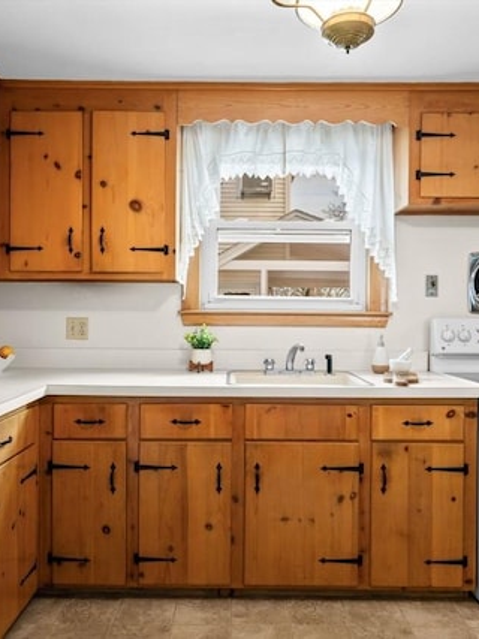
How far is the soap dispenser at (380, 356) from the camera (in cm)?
289.1
